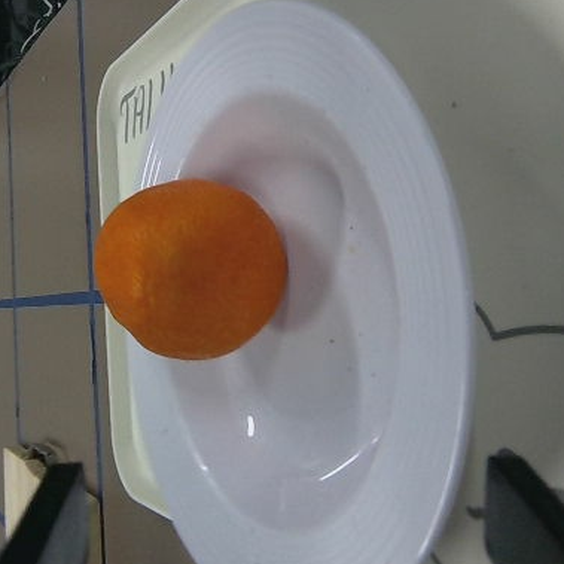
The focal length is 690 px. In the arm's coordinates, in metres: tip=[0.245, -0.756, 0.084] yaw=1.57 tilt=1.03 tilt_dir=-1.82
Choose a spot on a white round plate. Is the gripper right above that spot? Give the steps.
White round plate: pixel (305, 451)
Spot straight below the gripper: (426, 451)
Gap right in the image ≈ -0.093 m
Gap up in the image ≈ -0.019 m
Image right, in the arm's axes = (cos(yaw), sin(yaw)) = (cos(1.57), sin(1.57)) = (0.001, 1.000)
Image up, in the arm's axes = (-sin(yaw), cos(yaw)) = (-1.000, 0.001)
Move = gap right * image right + gap up * image up = -0.093 * (0.001, 1.000) + (-0.019) * (-1.000, 0.001) = (0.019, -0.093) m
Goal = tip + move = (0.245, -0.756) + (0.019, -0.093) = (0.264, -0.849) m
Distance to move = sqrt(0.019^2 + (-0.093)^2) = 0.095 m
Lined up (within 0.02 m)? 0.095 >= 0.02, so no
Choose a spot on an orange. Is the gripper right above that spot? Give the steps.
Orange: pixel (189, 252)
Spot straight below the gripper: (426, 451)
Gap right in the image ≈ -0.091 m
Gap up in the image ≈ 0.060 m
Image right, in the arm's axes = (cos(yaw), sin(yaw)) = (cos(1.57), sin(1.57)) = (0.001, 1.000)
Image up, in the arm's axes = (-sin(yaw), cos(yaw)) = (-1.000, 0.001)
Move = gap right * image right + gap up * image up = -0.091 * (0.001, 1.000) + 0.060 * (-1.000, 0.001) = (-0.060, -0.091) m
Goal = tip + move = (0.245, -0.756) + (-0.060, -0.091) = (0.185, -0.847) m
Distance to move = sqrt((-0.060)^2 + (-0.091)^2) = 0.109 m
Lined up (within 0.02 m)? 0.109 >= 0.02, so no
